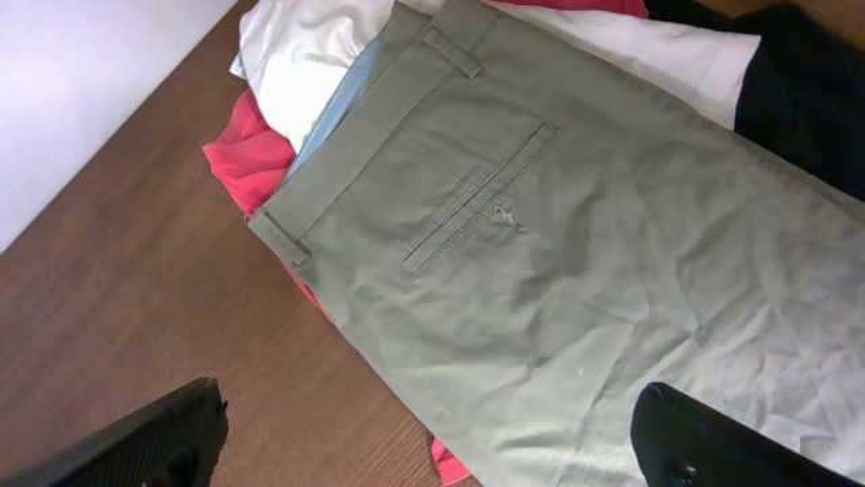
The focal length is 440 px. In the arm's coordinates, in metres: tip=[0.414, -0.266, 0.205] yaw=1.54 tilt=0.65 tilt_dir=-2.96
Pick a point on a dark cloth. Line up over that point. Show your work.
Dark cloth: pixel (800, 108)
Going straight down, the gripper lands at: (474, 360)
Error right in the image ≈ 0.203 m
Error up in the image ≈ 0.152 m
Image right, in the arm's axes = (cos(yaw), sin(yaw)) = (cos(1.54), sin(1.54)) = (0.031, 1.000)
Image up, in the arm's axes = (-sin(yaw), cos(yaw)) = (-1.000, 0.031)
Move = error right × image right + error up × image up = 0.203 × (0.031, 1.000) + 0.152 × (-1.000, 0.031) = (-0.146, 0.208) m
New position = tip + move = (0.414, -0.266) + (-0.146, 0.208) = (0.268, -0.058) m
Length of the move = √((-0.146)² + 0.208²) = 0.254 m
Already lined up (within 0.02 m)? 0.254 ≥ 0.02, so no
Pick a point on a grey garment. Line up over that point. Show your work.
Grey garment: pixel (557, 249)
Going straight down, the gripper lands at: (474, 360)
Error right in the image ≈ 0.051 m
Error up in the image ≈ 0.066 m
Image right, in the arm's axes = (cos(yaw), sin(yaw)) = (cos(1.54), sin(1.54)) = (0.031, 1.000)
Image up, in the arm's axes = (-sin(yaw), cos(yaw)) = (-1.000, 0.031)
Move = error right × image right + error up × image up = 0.051 × (0.031, 1.000) + 0.066 × (-1.000, 0.031) = (-0.064, 0.053) m
New position = tip + move = (0.414, -0.266) + (-0.064, 0.053) = (0.350, -0.213) m
Length of the move = √((-0.064)² + 0.053²) = 0.083 m
Already lined up (within 0.02 m)? 0.083 ≥ 0.02, so no
